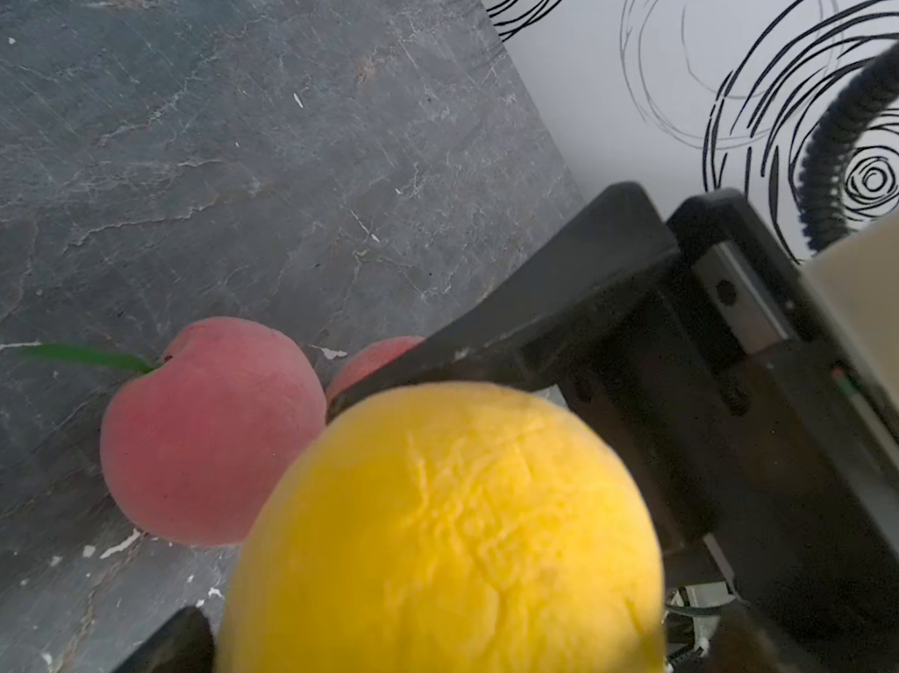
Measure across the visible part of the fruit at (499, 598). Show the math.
Actual size ≈ 6.2 cm
Endpoints: (227, 598), (663, 598)
Apparent size = 663 - 227 = 436 px
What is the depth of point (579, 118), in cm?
67.8
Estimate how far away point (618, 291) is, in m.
0.127
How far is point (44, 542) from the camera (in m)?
0.191
